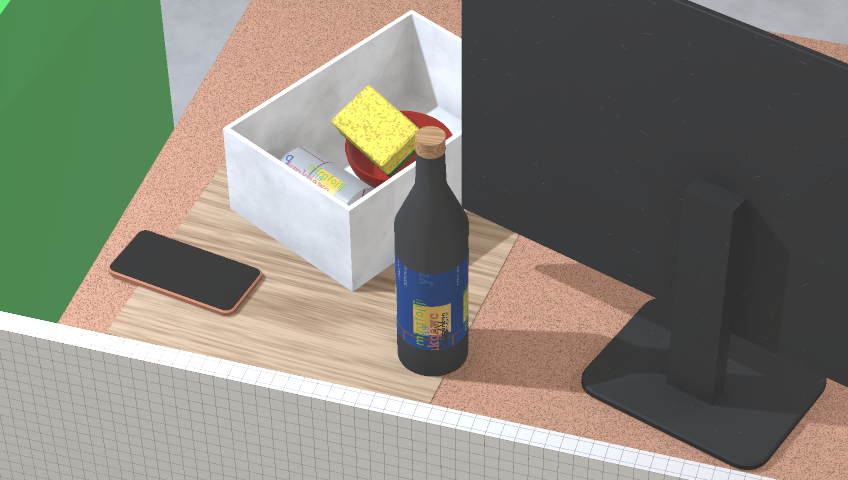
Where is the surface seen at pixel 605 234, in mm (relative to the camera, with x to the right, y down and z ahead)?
(188, -6, 2347)

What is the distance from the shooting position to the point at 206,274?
251.4cm

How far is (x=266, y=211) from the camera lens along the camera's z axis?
100.38 inches

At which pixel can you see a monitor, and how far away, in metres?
[674,199], 2.255 metres

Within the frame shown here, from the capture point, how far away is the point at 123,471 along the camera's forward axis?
199.7 centimetres

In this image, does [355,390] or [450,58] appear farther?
[450,58]

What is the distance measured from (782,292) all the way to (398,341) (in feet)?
1.380

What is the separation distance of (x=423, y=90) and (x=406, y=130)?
187 millimetres

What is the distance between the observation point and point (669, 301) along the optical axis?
7.702 feet

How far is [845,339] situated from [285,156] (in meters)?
0.696

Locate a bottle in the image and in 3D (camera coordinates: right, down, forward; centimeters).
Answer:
(431, 266), at (0.8, 2.7, 229.8)

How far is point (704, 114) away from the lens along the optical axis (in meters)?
2.163

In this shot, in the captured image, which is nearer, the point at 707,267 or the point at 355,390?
the point at 355,390

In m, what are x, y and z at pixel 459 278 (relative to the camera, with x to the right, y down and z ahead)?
(0.036, 0.039, 2.327)

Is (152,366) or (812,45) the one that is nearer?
(152,366)

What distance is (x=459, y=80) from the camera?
2675 mm

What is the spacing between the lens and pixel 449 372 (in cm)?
240.9

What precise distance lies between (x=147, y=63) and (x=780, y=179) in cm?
122.6

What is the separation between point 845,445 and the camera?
91.76 inches
